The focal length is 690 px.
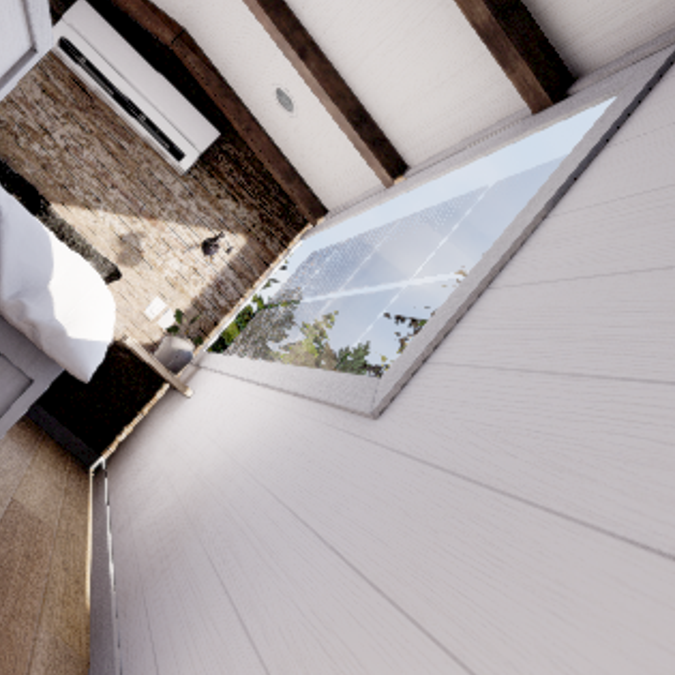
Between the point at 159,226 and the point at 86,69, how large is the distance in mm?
1026

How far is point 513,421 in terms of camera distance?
1.13 metres

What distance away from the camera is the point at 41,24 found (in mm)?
1128

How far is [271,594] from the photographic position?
1.28 meters

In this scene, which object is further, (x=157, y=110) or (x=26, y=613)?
(x=157, y=110)

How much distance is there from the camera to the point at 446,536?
1.03 m

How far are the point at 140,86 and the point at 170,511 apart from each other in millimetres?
2867

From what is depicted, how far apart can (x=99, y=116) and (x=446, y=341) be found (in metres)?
3.42

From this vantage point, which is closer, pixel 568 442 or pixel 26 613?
pixel 568 442

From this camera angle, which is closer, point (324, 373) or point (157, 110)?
point (324, 373)

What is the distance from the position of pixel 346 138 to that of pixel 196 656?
282 cm

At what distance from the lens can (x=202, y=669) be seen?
49.5 inches

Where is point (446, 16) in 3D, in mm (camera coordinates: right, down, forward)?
(353, -1096, 2467)

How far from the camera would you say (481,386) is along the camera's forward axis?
1.29m

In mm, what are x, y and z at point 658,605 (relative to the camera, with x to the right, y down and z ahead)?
(304, 261, 706)

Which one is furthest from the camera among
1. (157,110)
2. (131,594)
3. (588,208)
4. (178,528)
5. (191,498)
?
(157,110)

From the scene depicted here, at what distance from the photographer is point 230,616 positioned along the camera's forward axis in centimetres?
134

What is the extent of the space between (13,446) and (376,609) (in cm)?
259

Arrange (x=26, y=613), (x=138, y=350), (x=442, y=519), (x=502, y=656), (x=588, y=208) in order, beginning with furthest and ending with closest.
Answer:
(x=138, y=350) > (x=26, y=613) > (x=588, y=208) > (x=442, y=519) > (x=502, y=656)

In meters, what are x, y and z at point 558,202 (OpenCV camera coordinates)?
(0.49, -0.30, 1.67)

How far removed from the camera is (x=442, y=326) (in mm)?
1578

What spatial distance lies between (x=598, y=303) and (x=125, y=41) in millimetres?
3717

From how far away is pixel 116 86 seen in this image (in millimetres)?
4024
